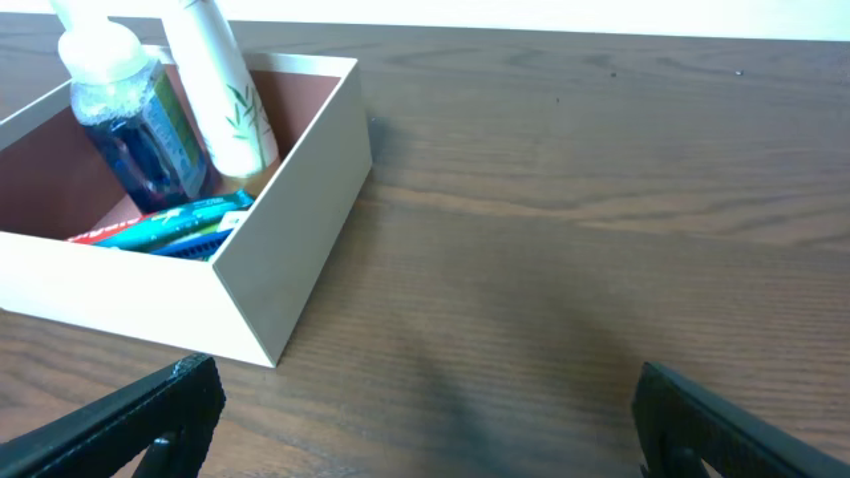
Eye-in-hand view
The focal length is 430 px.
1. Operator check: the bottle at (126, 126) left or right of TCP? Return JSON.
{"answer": "left"}
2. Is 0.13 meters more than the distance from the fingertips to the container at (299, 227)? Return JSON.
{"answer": false}
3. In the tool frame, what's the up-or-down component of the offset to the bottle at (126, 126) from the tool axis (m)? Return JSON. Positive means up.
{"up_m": 0.025}
